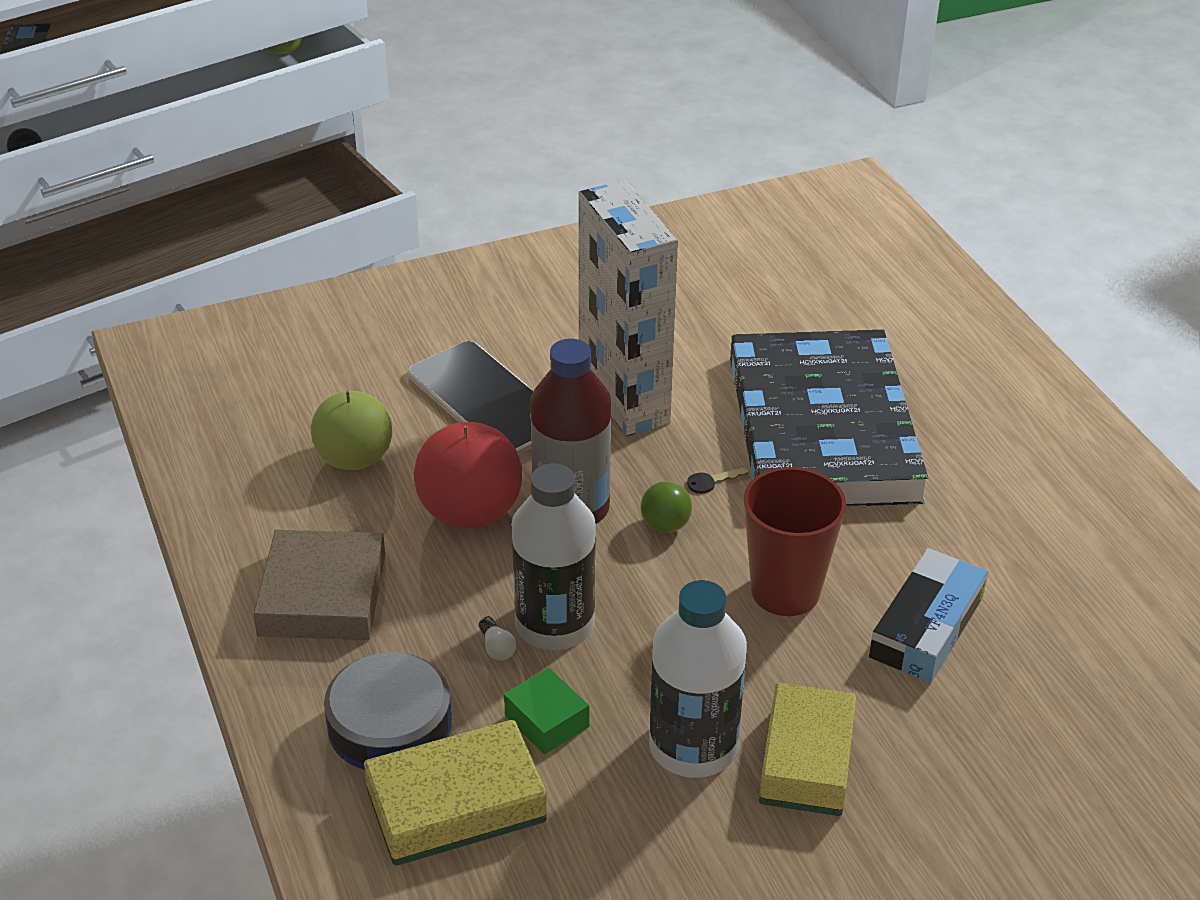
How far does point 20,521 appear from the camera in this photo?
7.687 feet

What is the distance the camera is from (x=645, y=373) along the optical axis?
4.799ft

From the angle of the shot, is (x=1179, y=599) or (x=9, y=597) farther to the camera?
(x=9, y=597)

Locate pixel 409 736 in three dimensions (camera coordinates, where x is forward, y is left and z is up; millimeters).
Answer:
(1213, 126, -190)

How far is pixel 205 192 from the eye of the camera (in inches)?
106.31

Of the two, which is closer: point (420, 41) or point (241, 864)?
point (241, 864)

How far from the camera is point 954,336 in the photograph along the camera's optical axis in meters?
1.604

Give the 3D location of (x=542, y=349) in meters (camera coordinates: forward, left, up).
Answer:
(1.586, 0.050, 0.087)

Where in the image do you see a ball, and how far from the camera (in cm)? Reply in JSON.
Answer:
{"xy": [666, 507], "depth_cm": 138.5}

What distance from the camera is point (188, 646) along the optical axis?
2.181 m

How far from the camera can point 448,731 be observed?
1248 mm

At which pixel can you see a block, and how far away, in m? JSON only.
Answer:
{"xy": [546, 710], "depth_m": 1.246}

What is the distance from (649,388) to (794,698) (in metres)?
0.330

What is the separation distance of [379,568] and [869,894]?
43.6 cm

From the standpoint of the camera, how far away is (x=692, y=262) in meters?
1.686

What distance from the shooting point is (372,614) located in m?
1.334

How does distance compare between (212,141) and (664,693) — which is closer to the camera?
(664,693)

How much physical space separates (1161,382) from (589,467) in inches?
56.87

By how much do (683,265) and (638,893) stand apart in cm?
69.1
